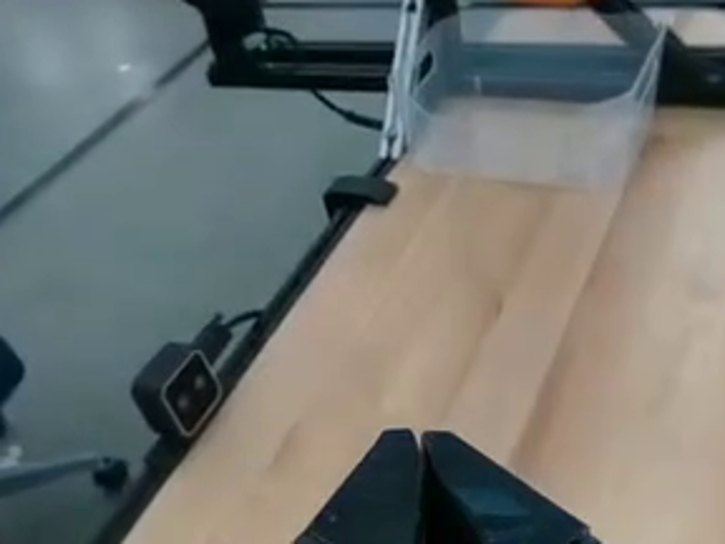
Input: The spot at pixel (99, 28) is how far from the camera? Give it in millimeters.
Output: Depth: 3671 mm.
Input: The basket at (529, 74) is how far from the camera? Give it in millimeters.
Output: Depth: 752 mm.
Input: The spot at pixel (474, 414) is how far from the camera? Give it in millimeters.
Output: Depth: 490 mm.
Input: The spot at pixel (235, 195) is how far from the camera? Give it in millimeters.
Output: Depth: 2387 mm.
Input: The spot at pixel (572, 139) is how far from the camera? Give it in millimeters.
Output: Depth: 633 mm.
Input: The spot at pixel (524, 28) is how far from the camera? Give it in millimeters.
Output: Depth: 757 mm.
